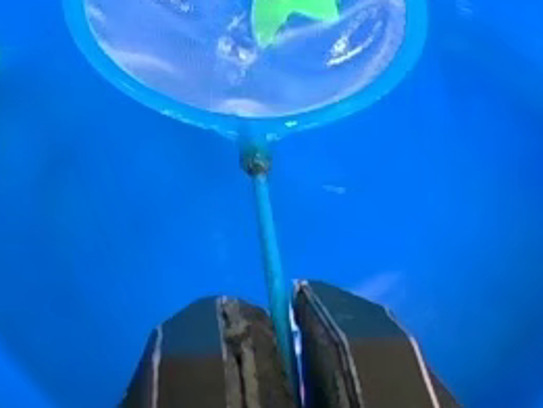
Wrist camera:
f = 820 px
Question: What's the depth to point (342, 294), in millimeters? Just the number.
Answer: 86

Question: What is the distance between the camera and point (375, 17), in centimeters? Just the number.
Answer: 18

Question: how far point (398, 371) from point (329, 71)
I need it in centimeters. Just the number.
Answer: 11

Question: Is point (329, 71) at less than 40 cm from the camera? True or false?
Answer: True.

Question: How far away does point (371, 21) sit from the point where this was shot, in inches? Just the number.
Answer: 7

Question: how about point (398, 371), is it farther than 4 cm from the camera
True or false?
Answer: True.

